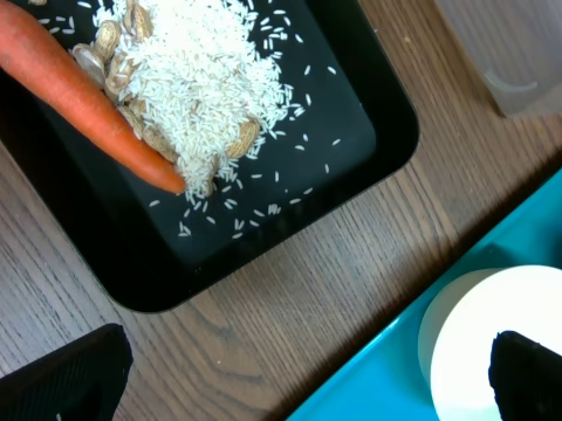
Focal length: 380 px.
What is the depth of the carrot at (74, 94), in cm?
19.8
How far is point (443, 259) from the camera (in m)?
0.260
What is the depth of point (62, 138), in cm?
21.3
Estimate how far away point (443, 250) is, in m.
0.259
